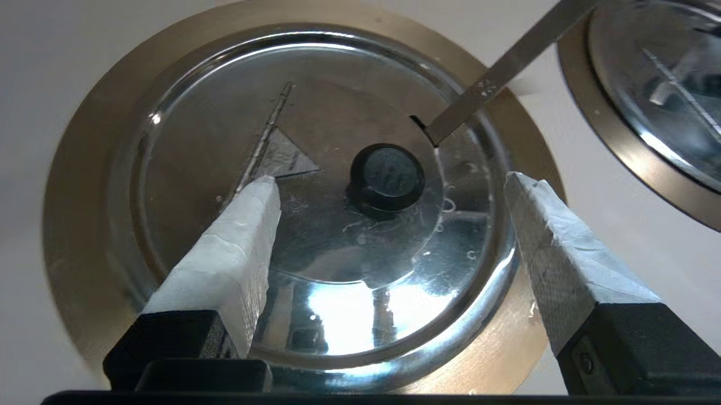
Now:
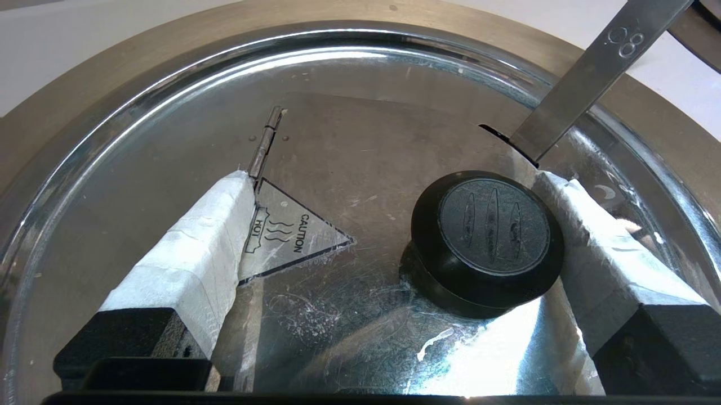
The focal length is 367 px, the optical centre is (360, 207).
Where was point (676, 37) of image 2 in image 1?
[560, 79]
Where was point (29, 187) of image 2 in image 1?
[123, 122]
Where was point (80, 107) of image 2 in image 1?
[150, 73]
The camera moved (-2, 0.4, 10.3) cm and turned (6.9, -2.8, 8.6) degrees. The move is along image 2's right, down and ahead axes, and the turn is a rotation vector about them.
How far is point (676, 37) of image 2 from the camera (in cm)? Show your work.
In image 1: (560, 79)
Lens distortion: small
Without the rotation = (560, 79) rotated by (-6.9, 2.8, -8.6) degrees = (557, 95)
Shift in x = 557 - 676 = -119 px
Pixels from centre = 557 - 360 = 197 px
Depth = (focal length * move right - pixels from centre * move ahead) / shift = (367 * (-2) - 197 * 10.3) / (-119) = (-734 - 2029.1) / (-119) = -2763.1 / (-119) = 23.2 cm
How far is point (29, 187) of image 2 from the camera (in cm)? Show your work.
In image 1: (123, 122)
Lens distortion: small
Without the rotation = (123, 122) rotated by (-6.9, 2.8, -8.6) degrees = (144, 202)
Shift in x = 144 - 29 = 115 px
Pixels from centre = 144 - 360 = -216 px
Depth = (focal length * move right - pixels from centre * move ahead) / shift = (367 * (-2) - (-216) * 10.3) / 115 = (-734 - (-2224.8)) / 115 = 1490.8 / 115 = 13.0 cm
